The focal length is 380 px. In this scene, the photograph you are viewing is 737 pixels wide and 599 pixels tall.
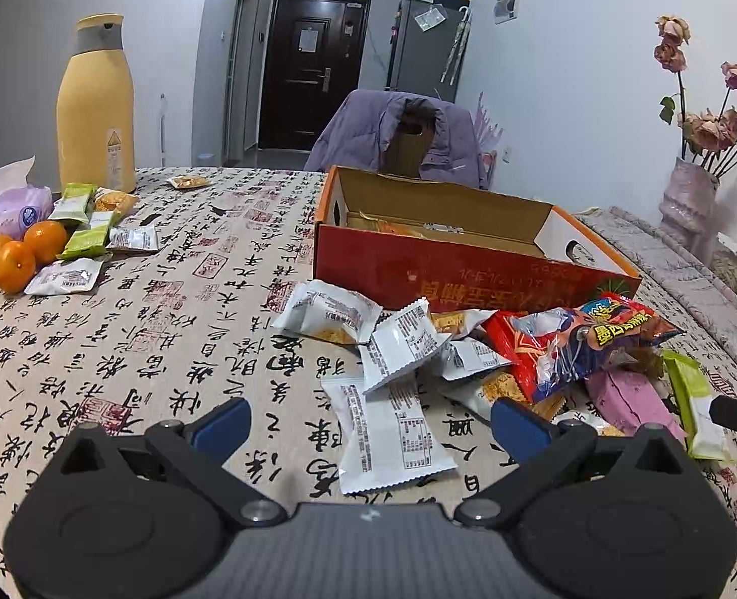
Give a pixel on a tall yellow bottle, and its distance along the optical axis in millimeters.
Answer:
(95,108), 394 millimeters

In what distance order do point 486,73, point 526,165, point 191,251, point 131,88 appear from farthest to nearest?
point 486,73
point 526,165
point 131,88
point 191,251

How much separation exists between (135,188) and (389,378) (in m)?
0.585

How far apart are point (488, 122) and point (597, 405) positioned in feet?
7.522

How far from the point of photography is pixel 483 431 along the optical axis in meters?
0.223

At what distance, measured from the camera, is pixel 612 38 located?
0.917 m

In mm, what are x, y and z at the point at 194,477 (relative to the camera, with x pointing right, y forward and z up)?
(-36, 66, -36)

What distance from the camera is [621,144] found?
982 millimetres

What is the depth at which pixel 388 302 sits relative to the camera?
323 millimetres

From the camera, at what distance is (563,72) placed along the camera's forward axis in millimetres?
1278

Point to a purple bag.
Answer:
[7,209]

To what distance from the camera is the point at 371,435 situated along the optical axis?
0.632 feet

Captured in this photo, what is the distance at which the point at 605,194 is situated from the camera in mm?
1091

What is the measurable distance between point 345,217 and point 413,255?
0.194 metres

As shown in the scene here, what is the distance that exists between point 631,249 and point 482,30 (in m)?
2.447

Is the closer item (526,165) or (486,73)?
(526,165)

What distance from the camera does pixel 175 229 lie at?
1.367 feet

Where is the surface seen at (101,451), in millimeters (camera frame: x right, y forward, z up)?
(-63, 67, -35)

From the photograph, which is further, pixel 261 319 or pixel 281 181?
pixel 281 181

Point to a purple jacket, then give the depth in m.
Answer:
(354, 133), 1.168 m
